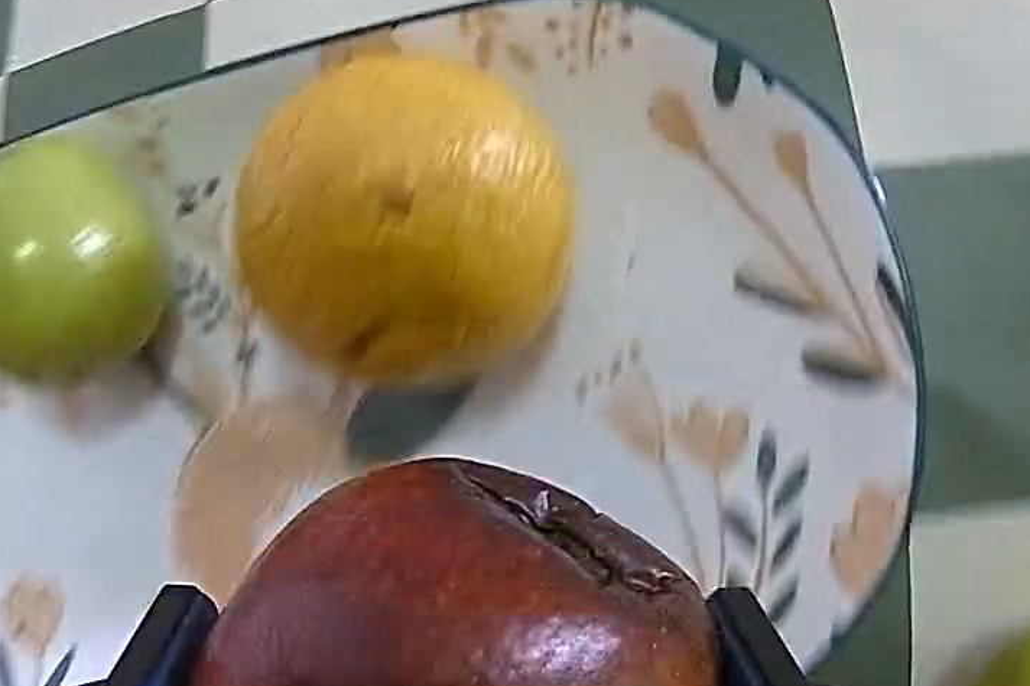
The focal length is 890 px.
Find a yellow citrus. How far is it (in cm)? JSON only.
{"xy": [399, 195], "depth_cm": 13.2}
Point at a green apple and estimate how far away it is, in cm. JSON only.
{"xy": [54, 254], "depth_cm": 16.7}
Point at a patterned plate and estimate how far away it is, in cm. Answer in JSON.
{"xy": [720, 384], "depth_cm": 16.7}
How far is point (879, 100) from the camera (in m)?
0.17
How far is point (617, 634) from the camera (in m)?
0.08
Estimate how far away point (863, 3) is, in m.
0.17
